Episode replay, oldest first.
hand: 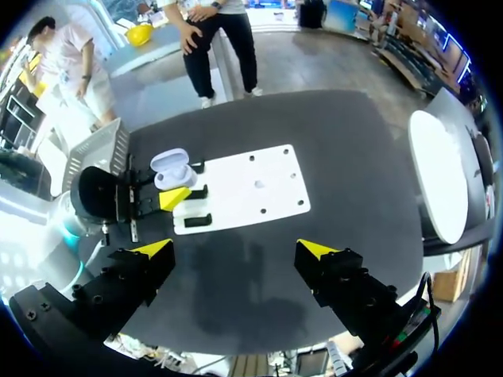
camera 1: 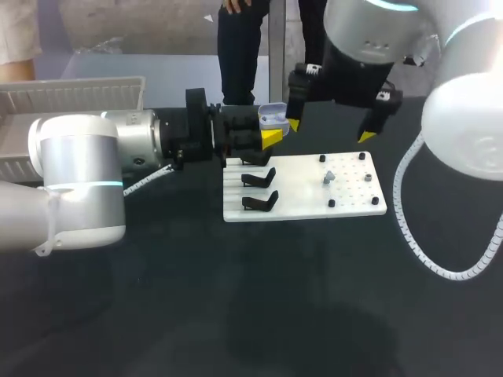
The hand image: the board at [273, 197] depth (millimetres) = 349
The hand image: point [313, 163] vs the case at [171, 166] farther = point [313, 163]
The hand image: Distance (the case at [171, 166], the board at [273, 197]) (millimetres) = 221
